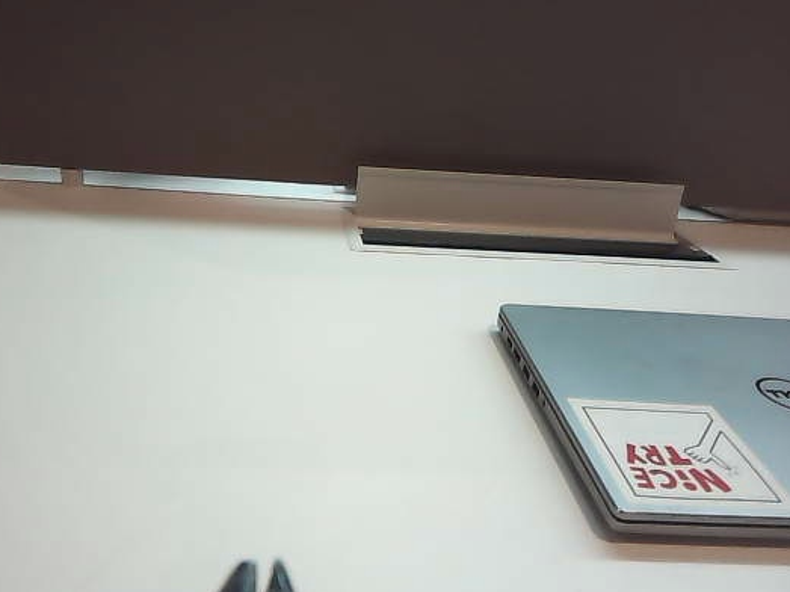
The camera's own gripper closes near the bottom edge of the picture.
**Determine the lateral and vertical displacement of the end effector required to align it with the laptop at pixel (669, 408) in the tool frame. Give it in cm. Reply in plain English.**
The gripper should go 21.3 centimetres right and 17.4 centimetres down.

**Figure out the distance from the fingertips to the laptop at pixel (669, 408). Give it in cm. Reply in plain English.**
About 38.9 centimetres straight-line.

